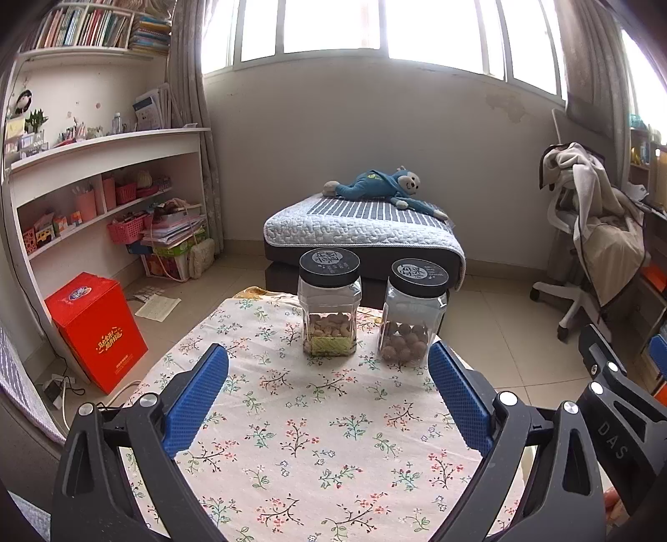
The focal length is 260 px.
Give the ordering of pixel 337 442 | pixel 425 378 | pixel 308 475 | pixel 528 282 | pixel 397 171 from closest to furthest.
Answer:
pixel 308 475 → pixel 337 442 → pixel 425 378 → pixel 397 171 → pixel 528 282

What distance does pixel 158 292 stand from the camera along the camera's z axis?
105.6 cm

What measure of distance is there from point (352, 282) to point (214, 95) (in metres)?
1.34

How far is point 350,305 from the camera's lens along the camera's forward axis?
0.38 m

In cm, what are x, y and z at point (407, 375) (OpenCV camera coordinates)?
(12.9, 16.0, 38.3)

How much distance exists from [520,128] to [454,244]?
3.021ft

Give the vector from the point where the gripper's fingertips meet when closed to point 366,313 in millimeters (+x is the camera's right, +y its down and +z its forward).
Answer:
(80, 43, 397)

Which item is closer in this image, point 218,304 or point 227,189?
point 218,304

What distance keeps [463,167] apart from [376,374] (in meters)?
1.07

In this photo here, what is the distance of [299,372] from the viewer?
394mm

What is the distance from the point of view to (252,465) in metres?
0.25

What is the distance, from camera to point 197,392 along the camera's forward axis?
0.07 m

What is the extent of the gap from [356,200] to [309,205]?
19.1 centimetres

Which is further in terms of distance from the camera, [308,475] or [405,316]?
[405,316]

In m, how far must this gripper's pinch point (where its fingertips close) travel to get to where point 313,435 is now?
0.24

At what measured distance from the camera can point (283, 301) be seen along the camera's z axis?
1.785ft

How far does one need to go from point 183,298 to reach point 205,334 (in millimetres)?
697

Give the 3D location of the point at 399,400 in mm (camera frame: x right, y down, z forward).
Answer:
(107, 186, 345)

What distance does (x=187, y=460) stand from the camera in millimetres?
237

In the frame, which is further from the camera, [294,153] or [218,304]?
[294,153]

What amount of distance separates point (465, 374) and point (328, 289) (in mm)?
288

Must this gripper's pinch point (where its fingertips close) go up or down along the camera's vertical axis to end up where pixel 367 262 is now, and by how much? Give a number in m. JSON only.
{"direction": "up", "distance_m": 0.070}

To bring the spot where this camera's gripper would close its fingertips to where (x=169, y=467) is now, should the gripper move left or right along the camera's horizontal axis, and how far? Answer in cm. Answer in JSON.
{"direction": "left", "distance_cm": 3.7}

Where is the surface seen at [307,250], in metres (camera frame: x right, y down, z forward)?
(-0.058, -0.070, 0.695)

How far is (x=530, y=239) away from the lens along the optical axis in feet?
3.53

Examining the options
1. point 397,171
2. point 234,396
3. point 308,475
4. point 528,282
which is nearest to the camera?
point 308,475

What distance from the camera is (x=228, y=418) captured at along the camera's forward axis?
0.31m
